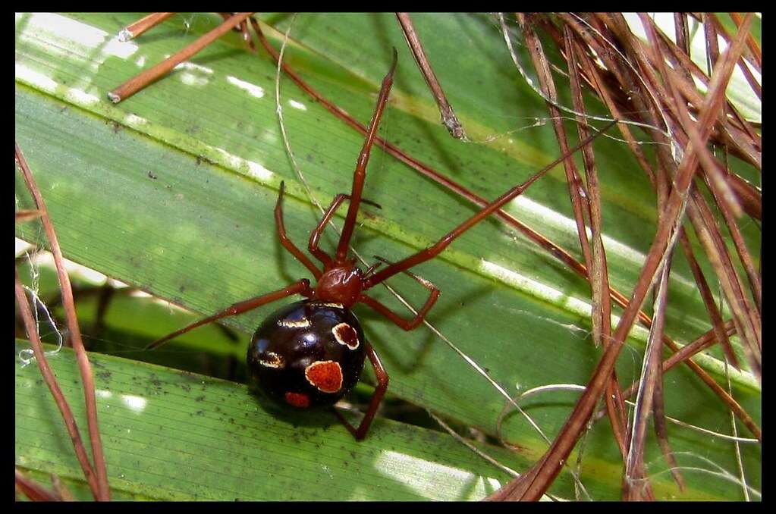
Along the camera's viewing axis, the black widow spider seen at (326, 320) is 7 cm out.
